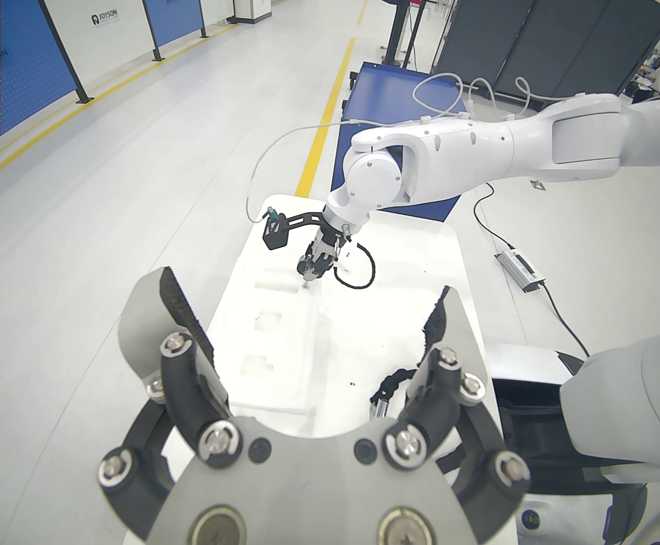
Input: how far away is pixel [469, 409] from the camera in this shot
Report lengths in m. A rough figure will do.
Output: 0.08 m.
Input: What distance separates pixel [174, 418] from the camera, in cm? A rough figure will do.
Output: 7 cm.
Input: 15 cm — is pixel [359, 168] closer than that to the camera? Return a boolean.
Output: False
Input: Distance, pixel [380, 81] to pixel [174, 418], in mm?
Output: 1194 mm.
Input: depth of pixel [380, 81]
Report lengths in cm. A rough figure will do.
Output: 92 cm.
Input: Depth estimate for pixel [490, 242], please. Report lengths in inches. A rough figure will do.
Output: 65 in.
